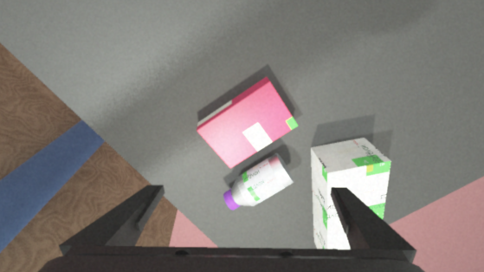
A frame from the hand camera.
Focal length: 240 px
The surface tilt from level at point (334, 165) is 90 degrees.
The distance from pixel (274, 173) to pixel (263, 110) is 3.6 inches.
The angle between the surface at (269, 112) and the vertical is 90 degrees.
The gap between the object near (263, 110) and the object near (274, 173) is 1.0 inches.
